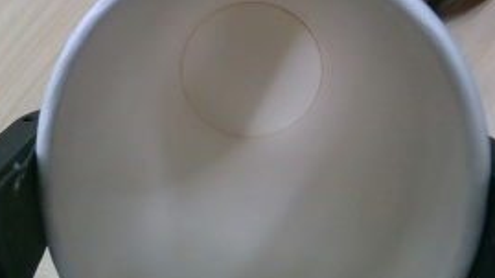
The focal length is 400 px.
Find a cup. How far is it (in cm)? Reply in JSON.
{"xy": [264, 155], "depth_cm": 13.3}
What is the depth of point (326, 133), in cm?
11.5
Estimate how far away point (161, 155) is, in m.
0.114
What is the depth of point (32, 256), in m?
0.072
